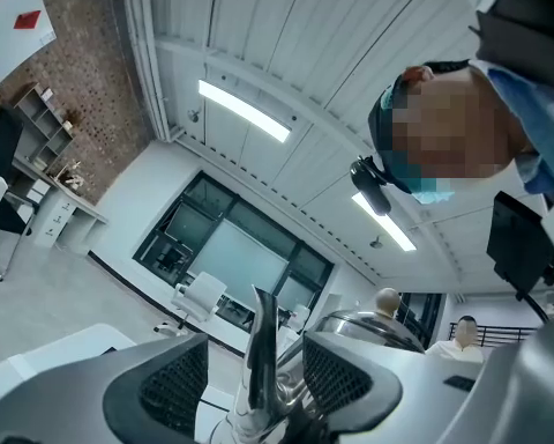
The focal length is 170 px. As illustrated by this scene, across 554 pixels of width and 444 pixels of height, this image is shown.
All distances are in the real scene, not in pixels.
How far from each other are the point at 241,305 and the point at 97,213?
2896 mm

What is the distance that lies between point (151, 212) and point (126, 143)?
1.294 m

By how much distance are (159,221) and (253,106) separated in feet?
8.283

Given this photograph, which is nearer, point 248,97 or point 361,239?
point 248,97

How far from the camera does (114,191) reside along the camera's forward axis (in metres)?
2.407

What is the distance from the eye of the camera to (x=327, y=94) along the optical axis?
1.598 meters

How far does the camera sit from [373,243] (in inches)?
97.48

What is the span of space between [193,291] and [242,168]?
241.0 centimetres

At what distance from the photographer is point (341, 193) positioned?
262.8 centimetres

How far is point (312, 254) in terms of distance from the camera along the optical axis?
12.715 feet

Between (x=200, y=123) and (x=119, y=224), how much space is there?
2.271 meters

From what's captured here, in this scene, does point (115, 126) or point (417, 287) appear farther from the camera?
point (417, 287)

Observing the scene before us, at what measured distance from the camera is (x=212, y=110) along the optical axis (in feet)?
7.870

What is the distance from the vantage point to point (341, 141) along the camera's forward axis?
1735 millimetres

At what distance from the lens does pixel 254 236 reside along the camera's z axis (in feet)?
11.466

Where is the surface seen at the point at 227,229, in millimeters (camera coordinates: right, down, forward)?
(-953, 136, 3313)

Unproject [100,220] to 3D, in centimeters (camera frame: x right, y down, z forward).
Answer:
(-270.1, -12.6, 194.5)

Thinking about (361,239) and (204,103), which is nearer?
(204,103)

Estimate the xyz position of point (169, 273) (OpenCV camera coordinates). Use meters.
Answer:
(-1.912, 0.882, 2.649)

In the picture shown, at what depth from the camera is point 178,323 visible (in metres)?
2.182

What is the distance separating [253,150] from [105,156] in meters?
2.410
